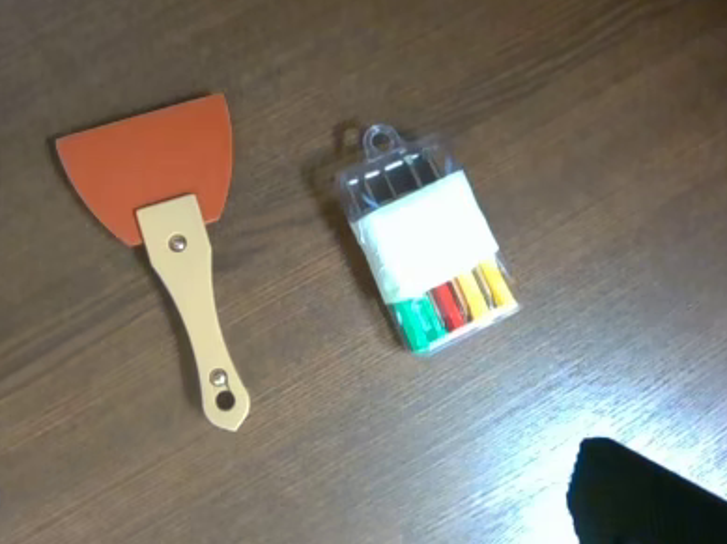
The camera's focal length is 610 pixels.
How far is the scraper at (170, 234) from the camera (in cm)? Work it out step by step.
Real size ≈ 17.9 cm
Edges: (138, 117), (224, 428)
Size in pixels = √((224 - 138)² + (428 - 117)²) = 323 px
Distance from the camera = focal length · real size / size in pixels = 610 · 17.9 / 323 = 33.8 cm
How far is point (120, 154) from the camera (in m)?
0.342
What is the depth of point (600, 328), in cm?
35.7
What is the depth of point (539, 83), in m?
0.378
